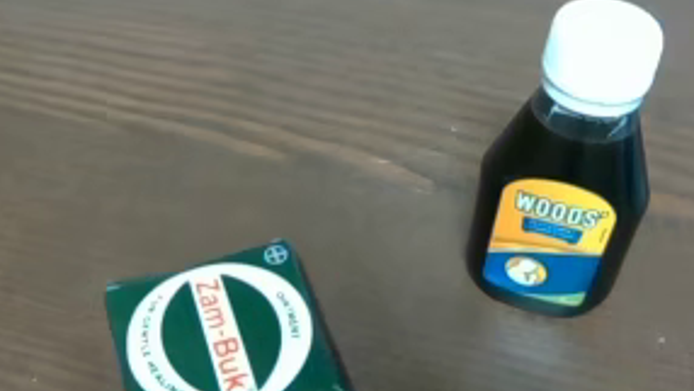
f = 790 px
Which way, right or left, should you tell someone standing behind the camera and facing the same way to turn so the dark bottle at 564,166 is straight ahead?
Right
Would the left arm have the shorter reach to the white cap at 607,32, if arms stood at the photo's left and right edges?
No
